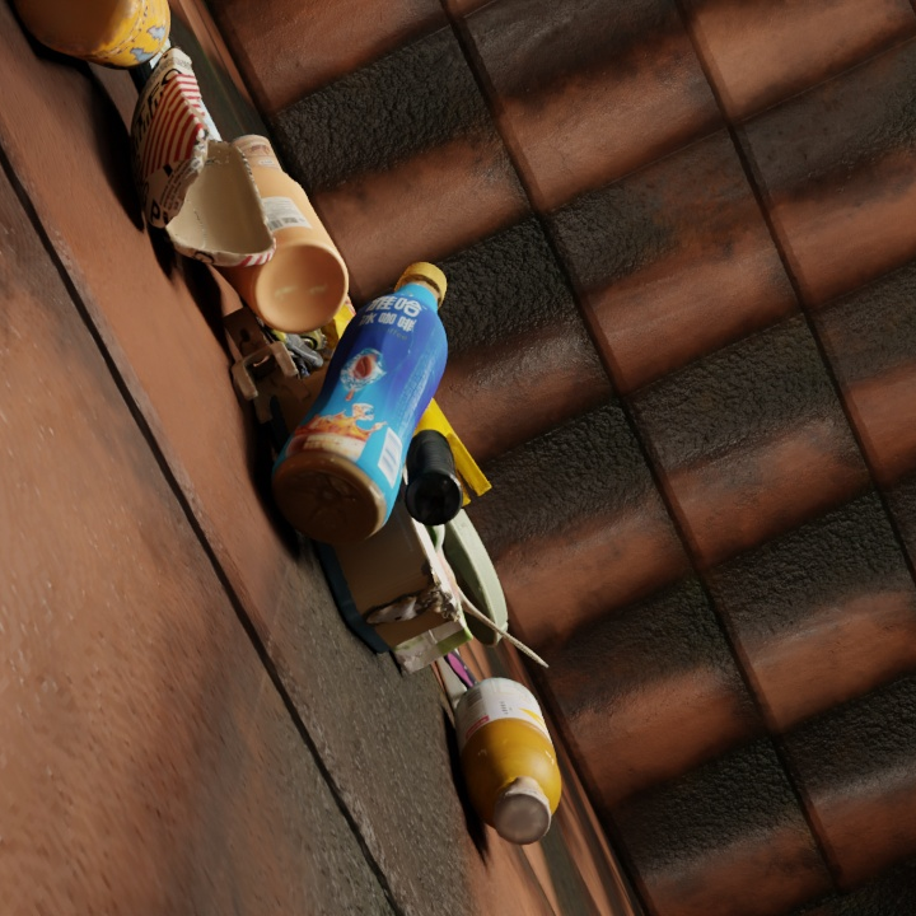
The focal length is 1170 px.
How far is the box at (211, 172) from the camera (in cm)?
65.9
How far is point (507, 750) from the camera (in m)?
0.80
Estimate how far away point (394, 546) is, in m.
0.69
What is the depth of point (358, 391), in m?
0.64
